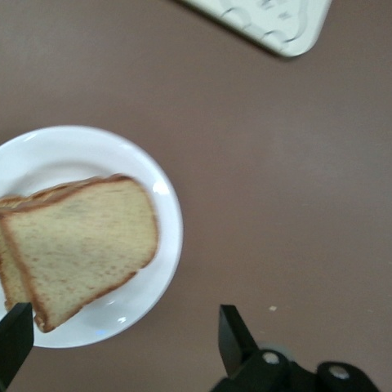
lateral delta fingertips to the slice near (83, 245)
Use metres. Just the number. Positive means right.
-0.049

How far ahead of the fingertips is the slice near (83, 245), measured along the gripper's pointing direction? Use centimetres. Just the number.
12.8

